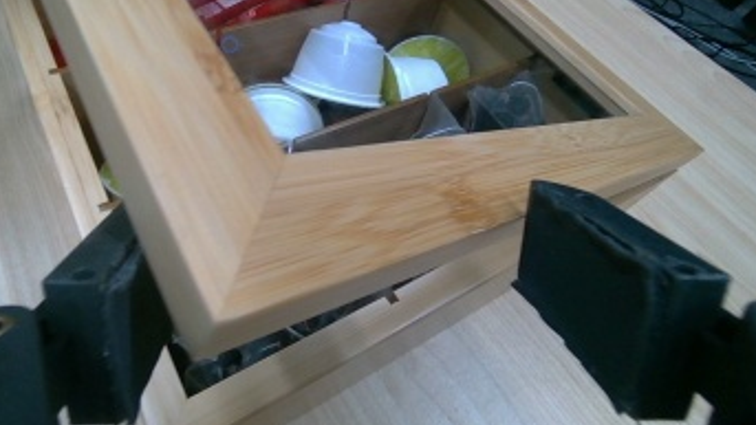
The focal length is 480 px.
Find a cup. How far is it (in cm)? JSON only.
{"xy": [338, 73], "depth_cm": 22.1}
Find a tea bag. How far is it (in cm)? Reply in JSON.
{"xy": [510, 106], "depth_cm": 21.3}
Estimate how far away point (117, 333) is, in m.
0.07
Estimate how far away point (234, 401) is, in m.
0.13
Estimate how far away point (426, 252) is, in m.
0.09
